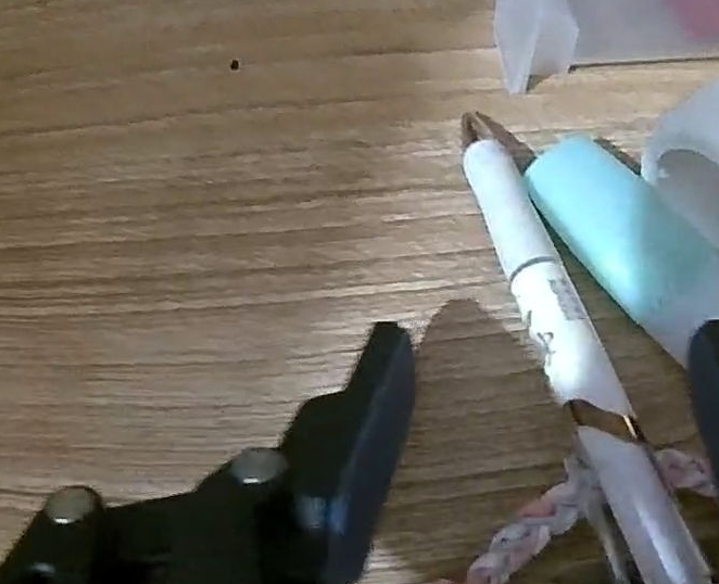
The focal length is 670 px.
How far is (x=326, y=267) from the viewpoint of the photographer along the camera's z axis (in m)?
0.152

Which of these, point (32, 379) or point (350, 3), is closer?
point (32, 379)

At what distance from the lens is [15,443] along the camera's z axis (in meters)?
0.141

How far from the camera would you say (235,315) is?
14.9 centimetres

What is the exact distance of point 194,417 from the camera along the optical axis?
141 millimetres

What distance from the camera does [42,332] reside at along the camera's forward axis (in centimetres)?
15.2

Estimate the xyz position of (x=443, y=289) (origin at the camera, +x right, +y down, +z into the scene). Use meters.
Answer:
(0.019, -0.001, 0.147)

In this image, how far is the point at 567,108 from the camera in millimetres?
163

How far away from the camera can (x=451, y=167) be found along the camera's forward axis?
159 mm

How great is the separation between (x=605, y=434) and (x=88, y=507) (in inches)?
3.10

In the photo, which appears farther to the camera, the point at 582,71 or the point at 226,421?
the point at 582,71

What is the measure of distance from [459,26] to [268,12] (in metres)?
0.058

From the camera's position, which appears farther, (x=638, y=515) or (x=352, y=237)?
(x=352, y=237)

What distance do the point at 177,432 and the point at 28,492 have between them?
1.66 inches

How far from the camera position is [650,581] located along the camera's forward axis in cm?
8.7

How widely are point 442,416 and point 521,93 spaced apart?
8.8 centimetres

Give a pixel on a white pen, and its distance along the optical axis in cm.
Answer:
[544,305], 11.8 cm

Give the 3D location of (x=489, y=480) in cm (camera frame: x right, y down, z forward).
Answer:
(2.4, 3.8, 13.0)
